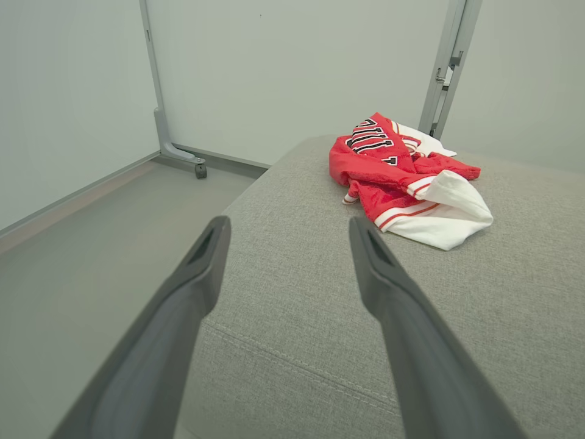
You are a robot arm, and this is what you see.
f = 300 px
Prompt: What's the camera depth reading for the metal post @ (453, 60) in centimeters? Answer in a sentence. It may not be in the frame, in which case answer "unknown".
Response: The camera sees the metal post @ (453, 60) at a depth of 70.1 cm.

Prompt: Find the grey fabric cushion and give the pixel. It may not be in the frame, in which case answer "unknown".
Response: (499, 316)

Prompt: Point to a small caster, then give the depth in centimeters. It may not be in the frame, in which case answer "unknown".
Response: (200, 169), 106.2 cm

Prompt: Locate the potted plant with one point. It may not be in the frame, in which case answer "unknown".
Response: unknown

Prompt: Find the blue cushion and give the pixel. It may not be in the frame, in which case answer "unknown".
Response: unknown

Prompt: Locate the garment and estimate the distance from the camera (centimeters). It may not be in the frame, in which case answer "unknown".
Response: (401, 183), 32.9 cm

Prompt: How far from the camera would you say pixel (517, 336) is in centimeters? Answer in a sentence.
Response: The camera is separated from pixel (517, 336) by 23.5 cm.

